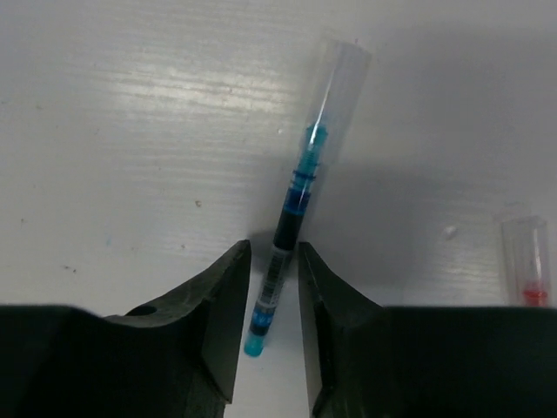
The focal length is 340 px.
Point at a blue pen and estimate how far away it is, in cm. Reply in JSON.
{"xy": [343, 83], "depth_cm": 12.8}
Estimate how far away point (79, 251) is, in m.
0.16
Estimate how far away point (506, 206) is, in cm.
13.6
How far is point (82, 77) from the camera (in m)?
0.14
